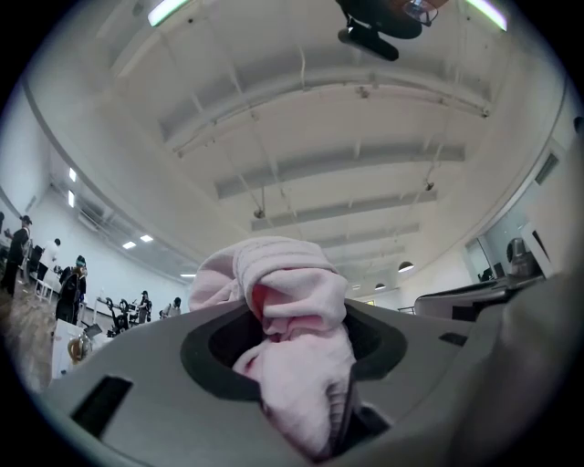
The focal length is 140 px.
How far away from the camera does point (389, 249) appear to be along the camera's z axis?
17.395 ft

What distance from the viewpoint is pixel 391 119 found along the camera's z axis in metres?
1.536

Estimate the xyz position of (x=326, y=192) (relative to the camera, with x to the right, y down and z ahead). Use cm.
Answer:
(74.6, -88.9, 305.8)

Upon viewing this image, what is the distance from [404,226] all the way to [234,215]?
552.7 centimetres

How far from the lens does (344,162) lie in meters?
2.225

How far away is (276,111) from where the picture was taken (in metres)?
1.493

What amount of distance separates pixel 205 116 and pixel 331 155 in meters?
2.006

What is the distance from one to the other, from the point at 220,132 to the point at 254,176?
40.19 inches

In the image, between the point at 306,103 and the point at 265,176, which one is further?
the point at 265,176

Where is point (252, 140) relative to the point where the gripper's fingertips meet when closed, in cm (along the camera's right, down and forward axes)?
(-65.0, -145.7, 174.6)

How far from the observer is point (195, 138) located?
1.490 m

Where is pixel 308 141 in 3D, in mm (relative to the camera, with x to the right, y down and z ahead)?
(238, -1421, 1946)

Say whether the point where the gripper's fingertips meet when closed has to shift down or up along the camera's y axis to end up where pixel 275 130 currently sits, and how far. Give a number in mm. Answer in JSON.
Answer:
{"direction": "up", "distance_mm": 1541}

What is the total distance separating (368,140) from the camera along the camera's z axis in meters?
1.902

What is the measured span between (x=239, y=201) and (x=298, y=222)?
5.261 ft

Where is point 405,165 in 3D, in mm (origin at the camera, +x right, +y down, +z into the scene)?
(2170, -1283, 2085)

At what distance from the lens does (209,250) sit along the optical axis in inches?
93.46

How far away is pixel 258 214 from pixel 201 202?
1230 mm

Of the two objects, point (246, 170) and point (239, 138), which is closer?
point (239, 138)

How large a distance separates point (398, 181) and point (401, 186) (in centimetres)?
21.0

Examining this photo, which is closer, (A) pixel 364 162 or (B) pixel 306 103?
(B) pixel 306 103

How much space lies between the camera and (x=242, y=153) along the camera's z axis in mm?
2041

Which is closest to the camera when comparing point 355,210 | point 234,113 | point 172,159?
point 234,113

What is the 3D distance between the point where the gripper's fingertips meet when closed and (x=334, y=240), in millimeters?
4907

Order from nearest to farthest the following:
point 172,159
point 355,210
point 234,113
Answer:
point 234,113, point 172,159, point 355,210

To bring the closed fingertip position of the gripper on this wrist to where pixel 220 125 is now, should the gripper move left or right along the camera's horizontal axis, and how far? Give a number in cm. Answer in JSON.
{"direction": "left", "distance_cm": 100.7}

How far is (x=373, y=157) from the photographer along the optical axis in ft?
6.981
